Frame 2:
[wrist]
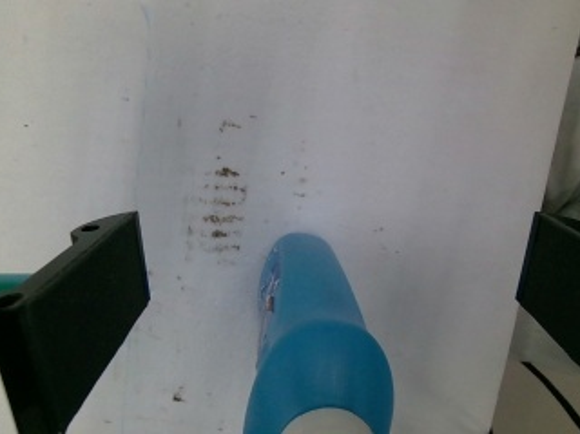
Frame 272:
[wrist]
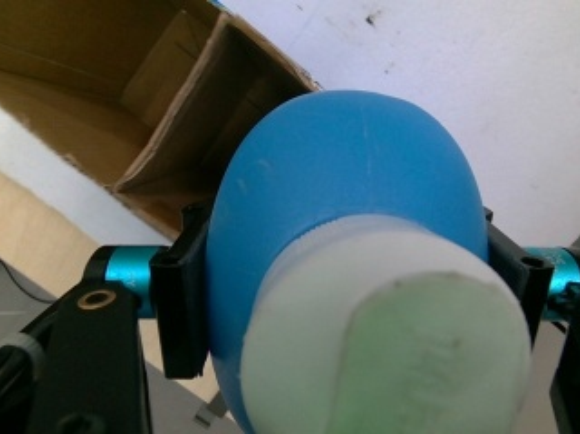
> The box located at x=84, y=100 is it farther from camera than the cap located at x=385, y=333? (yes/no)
Yes.
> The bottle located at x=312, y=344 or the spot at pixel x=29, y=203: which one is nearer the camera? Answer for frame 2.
The bottle located at x=312, y=344 is nearer.
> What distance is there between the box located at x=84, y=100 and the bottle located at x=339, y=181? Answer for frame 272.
Roughly 10.2 inches.
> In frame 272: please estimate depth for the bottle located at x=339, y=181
Close to 3.1 inches.
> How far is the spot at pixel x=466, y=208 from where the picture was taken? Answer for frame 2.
Somewhere near 11.6 inches.
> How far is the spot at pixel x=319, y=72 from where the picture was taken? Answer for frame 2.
Around 10.9 inches.
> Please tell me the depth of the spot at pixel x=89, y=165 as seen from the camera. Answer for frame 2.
About 11.0 inches from the camera.
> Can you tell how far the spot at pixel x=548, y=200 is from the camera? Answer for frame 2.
17.5 inches or so.
